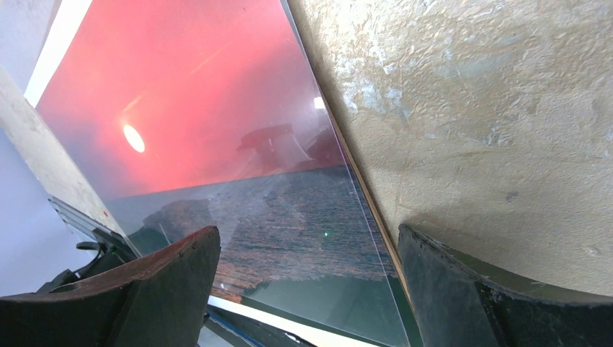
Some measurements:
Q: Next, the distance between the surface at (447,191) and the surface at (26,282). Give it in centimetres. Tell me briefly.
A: From the surface at (447,191) to the surface at (26,282) it is 85.1 centimetres.
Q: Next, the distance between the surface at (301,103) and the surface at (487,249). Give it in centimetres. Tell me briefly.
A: From the surface at (301,103) to the surface at (487,249) it is 10.2 centimetres.
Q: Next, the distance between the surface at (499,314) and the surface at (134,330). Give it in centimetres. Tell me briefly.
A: From the surface at (499,314) to the surface at (134,330) it is 8.6 centimetres.
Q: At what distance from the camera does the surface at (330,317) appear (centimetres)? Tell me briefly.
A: The estimated depth of the surface at (330,317) from the camera is 23.0 centimetres.
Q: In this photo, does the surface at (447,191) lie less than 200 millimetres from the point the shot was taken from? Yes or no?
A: yes
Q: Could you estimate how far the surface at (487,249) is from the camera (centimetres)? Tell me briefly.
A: The z-distance from the camera to the surface at (487,249) is 13.0 centimetres.
